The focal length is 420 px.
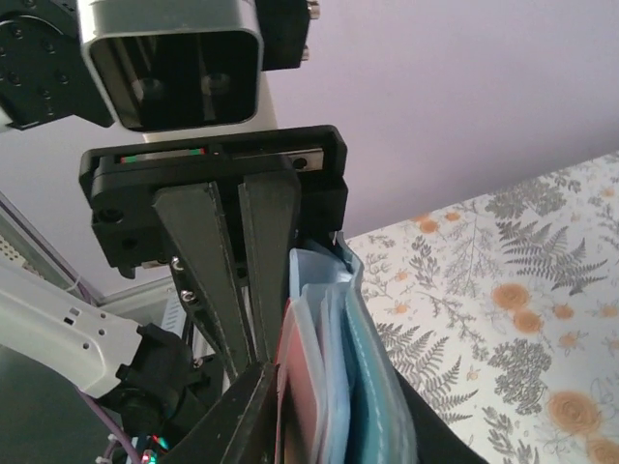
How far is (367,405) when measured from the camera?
0.069m

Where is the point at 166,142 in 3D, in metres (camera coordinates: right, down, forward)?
(-0.053, -0.033, 0.156)

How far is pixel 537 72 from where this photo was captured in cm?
57.8

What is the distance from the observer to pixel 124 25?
95 millimetres

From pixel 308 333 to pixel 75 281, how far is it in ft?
2.520

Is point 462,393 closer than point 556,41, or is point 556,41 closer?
point 462,393

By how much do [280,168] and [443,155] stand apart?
0.549 meters

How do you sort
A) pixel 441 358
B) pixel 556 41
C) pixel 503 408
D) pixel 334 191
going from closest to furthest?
pixel 334 191
pixel 503 408
pixel 441 358
pixel 556 41

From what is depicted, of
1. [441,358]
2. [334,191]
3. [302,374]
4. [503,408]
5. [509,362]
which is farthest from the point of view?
[441,358]

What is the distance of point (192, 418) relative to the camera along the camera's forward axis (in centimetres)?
45.1

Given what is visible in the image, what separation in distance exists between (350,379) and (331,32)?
20.97 inches

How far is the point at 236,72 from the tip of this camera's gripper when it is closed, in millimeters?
84

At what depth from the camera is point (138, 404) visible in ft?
1.272

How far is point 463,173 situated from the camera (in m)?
0.665

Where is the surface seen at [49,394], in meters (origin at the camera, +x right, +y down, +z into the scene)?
(-0.388, 0.243, 0.619)

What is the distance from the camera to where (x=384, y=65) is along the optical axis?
55.7cm

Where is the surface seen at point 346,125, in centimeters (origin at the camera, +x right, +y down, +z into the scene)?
(5.4, -15.5, 60.3)

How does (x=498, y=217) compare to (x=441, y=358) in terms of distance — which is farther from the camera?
(x=498, y=217)

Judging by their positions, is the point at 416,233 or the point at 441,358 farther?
the point at 416,233

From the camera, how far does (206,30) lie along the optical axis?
0.099 meters

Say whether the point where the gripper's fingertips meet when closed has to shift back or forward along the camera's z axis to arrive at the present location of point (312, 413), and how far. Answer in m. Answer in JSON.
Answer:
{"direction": "back", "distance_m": 0.023}

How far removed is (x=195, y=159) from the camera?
0.150 m

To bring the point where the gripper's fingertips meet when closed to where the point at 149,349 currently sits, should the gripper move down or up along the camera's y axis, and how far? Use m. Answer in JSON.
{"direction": "down", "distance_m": 0.081}

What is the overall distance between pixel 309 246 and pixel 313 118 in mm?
444

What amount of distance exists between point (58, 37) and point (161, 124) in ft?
0.359

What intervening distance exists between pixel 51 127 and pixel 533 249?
671mm

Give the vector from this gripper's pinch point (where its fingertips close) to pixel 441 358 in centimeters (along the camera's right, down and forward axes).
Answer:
(14.4, 10.6, 36.3)
